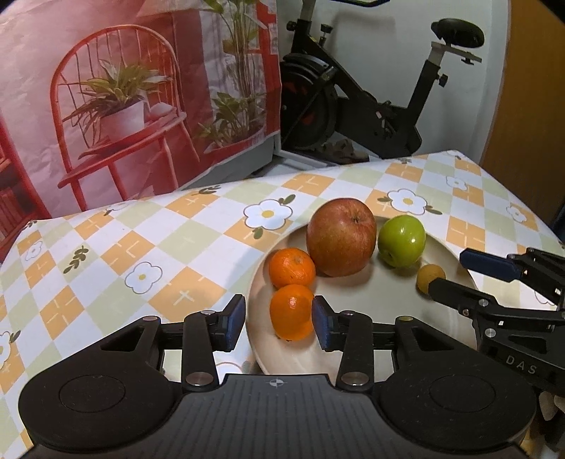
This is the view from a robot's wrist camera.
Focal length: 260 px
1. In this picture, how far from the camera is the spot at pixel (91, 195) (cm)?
That's 60.9 cm.
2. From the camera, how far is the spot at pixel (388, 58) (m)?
Somewhere near 0.971 m.
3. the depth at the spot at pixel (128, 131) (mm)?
Approximately 623 mm.
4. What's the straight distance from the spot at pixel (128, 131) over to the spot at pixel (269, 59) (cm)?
About 65.9 cm.
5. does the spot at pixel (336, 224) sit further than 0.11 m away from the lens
yes
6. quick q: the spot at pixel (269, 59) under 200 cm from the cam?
yes
